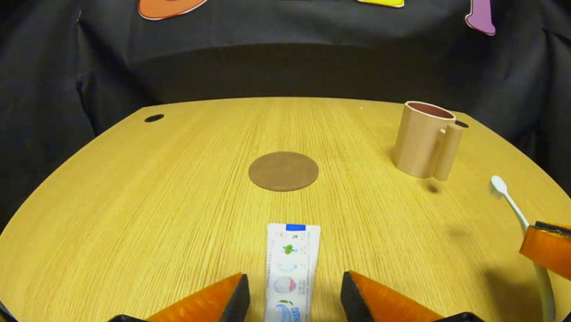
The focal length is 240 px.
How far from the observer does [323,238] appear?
7.80 inches

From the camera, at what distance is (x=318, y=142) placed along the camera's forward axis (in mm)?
381

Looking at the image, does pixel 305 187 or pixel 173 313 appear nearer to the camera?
pixel 173 313

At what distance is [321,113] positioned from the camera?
0.511 metres

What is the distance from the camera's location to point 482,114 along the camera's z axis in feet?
1.888

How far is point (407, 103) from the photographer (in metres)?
0.278

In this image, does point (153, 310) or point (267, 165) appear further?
point (267, 165)

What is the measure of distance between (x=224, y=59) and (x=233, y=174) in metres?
0.432

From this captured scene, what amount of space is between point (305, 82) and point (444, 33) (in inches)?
18.66

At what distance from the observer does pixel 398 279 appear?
15.1cm

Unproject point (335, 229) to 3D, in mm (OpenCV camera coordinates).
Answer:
(47, 73, 207)

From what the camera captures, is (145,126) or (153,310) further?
(145,126)

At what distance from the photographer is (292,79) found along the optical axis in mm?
589

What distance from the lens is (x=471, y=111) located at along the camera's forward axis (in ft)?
1.905

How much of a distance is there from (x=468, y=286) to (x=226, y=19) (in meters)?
0.738

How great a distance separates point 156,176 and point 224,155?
10.8 cm

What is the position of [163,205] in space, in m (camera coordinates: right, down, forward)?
(-0.142, 0.054, 0.238)

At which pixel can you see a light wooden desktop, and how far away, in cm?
(141, 208), 23.2 cm
